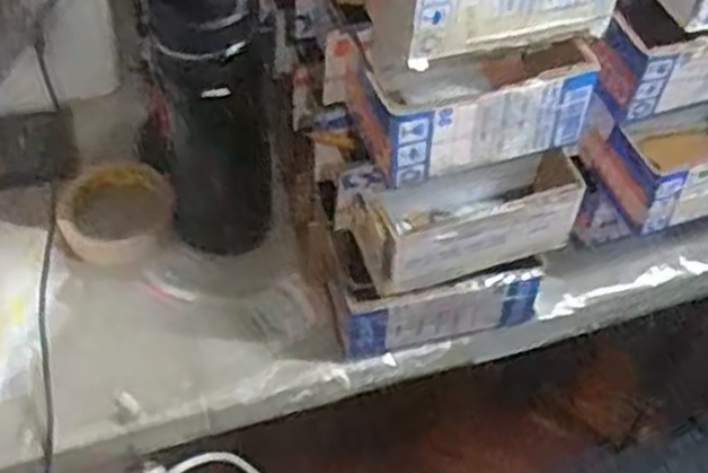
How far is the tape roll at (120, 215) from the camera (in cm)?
75.9
